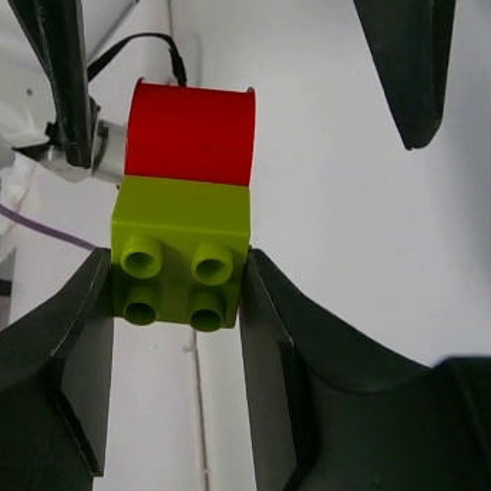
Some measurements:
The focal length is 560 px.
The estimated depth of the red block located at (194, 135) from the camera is 13.9 centimetres.
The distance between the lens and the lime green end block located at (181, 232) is 12.5 centimetres.
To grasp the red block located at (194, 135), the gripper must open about 3.1 centimetres.
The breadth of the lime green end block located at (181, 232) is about 3.0 centimetres.
